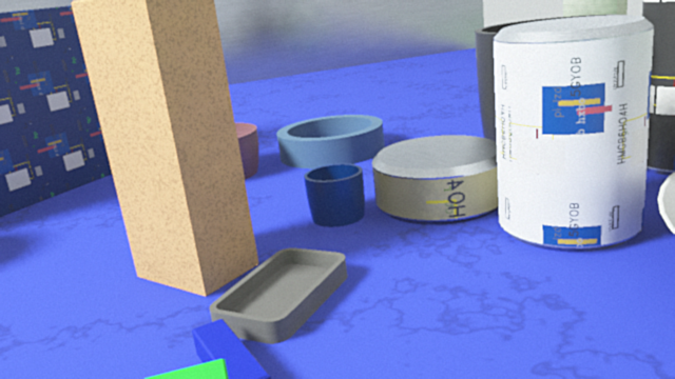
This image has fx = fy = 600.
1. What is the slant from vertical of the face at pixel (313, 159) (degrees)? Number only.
0
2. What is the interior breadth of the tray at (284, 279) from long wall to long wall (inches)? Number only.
1.3
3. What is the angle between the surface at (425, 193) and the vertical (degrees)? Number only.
0
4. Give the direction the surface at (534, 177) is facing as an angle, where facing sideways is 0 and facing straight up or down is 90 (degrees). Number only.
0
